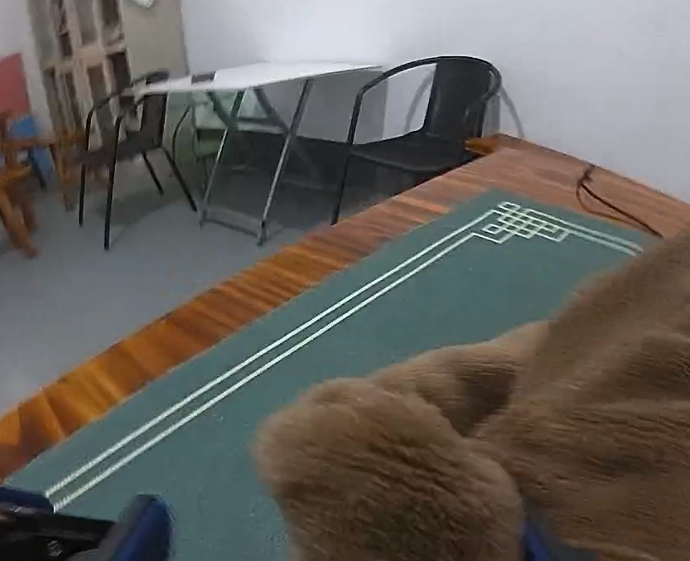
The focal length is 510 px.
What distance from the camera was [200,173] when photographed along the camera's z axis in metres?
2.700

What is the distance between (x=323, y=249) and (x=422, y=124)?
186.9 cm

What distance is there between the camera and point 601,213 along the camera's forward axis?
461 mm

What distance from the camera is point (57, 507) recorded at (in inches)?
7.47

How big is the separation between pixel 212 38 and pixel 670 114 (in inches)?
94.43

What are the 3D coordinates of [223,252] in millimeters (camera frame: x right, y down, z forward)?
(-504, -124, 2093)

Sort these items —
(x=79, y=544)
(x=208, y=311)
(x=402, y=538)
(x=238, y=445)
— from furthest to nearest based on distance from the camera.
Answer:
(x=208, y=311) > (x=238, y=445) > (x=79, y=544) > (x=402, y=538)

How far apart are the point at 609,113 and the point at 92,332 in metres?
1.998

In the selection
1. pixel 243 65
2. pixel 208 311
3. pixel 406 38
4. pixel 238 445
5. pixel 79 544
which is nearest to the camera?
pixel 79 544

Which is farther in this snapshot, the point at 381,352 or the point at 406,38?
the point at 406,38

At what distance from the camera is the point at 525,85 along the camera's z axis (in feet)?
5.776

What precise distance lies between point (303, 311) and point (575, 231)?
255mm

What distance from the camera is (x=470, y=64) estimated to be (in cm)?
182.4

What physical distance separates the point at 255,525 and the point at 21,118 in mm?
4205

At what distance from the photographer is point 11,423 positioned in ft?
0.812

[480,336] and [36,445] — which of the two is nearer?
[36,445]

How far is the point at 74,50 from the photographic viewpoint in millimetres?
2935

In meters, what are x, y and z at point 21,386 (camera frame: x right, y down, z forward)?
(-1.070, 0.313, 1.422)

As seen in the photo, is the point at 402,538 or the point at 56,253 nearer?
the point at 402,538

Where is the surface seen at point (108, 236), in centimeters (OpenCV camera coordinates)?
(-116.1, -25.0, 234.6)

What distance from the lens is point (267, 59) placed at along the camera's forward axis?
8.304 ft

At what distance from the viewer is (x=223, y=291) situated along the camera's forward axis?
359 millimetres

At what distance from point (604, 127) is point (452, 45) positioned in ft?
2.210
